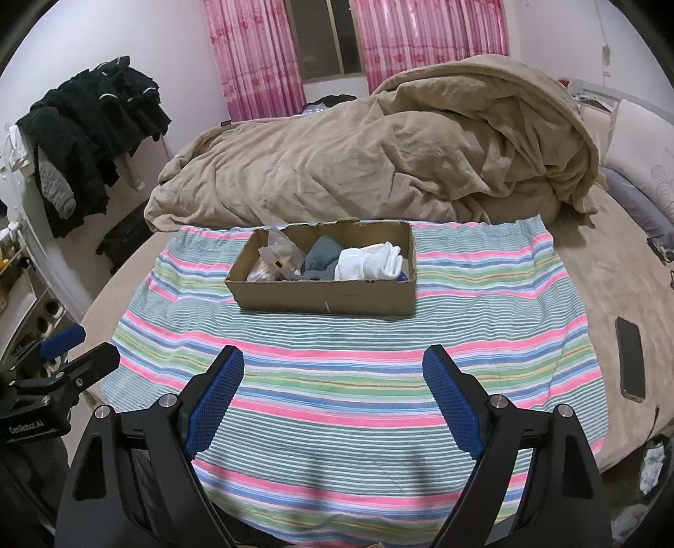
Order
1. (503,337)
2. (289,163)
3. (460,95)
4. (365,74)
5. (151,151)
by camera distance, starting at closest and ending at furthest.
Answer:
(503,337), (460,95), (289,163), (151,151), (365,74)

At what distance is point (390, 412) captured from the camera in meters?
0.236

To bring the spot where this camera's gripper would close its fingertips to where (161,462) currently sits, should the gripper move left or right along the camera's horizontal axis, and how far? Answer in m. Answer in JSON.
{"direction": "left", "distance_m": 0.045}

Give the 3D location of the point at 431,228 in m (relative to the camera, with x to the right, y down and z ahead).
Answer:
(0.178, -0.087, 0.440)

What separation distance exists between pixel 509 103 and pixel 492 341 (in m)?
0.403

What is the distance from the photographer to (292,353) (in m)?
0.310

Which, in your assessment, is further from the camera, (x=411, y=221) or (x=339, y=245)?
(x=411, y=221)

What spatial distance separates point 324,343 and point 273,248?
0.141 meters

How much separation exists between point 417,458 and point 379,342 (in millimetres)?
144

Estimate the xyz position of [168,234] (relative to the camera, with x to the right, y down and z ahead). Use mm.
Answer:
(-518, -132, 691)

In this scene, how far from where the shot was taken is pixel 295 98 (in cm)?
224.1

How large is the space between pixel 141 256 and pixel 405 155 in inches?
30.24

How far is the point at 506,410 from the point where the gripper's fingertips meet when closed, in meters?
0.087

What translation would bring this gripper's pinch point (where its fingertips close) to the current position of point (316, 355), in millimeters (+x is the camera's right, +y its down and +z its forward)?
(-21, 58, 172)

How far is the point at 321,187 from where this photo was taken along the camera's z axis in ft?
1.642

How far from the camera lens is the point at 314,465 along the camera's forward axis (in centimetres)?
20.8

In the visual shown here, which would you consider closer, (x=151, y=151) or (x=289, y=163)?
(x=289, y=163)

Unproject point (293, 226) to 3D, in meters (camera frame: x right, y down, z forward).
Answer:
(-0.064, -0.080, 0.411)

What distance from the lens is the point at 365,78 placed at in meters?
2.103

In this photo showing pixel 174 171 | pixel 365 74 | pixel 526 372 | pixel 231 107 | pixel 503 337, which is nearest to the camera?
pixel 526 372

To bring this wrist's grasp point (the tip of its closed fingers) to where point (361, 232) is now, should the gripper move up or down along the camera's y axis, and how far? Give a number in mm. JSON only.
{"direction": "up", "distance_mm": 103}

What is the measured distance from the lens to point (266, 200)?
0.550 meters

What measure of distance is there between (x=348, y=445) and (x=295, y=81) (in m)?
2.926

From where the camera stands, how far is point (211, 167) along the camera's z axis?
61.5cm

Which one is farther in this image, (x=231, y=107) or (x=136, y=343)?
(x=231, y=107)

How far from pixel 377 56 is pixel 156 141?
2.136 metres

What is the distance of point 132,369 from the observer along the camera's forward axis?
31.2 centimetres
